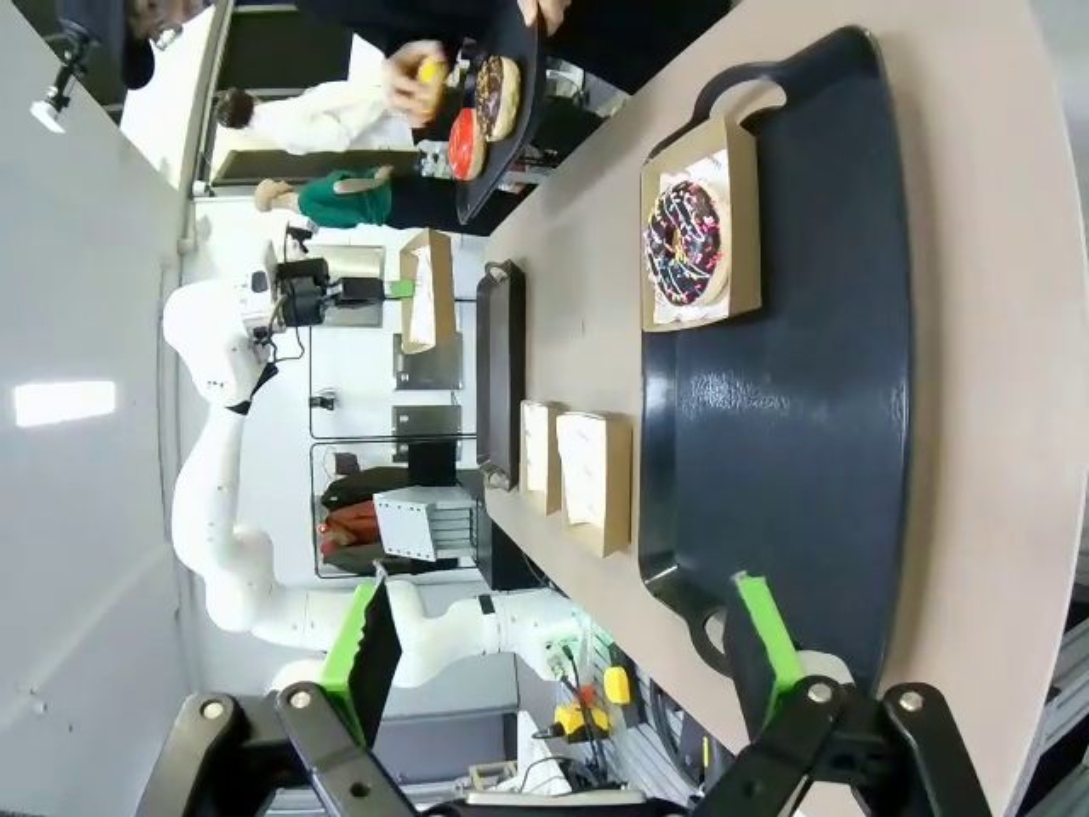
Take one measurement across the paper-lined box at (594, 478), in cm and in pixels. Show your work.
Real span ≈ 15.2 cm
Edge pixels: (594, 414), (594, 552)
Apparent span = 552 - 414 = 138 px
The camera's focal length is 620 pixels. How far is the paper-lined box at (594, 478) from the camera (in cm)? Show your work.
Depth = focal length × real span / apparent span = 620 × 15.2 / 138 = 68.3 cm
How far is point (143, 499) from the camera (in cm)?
333.0
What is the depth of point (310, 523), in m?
4.56
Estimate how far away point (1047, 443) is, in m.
0.20
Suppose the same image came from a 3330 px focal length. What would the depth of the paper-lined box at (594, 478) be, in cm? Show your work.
Depth = focal length × real span / apparent span = 3330 × 15.2 / 138 = 366.8 cm
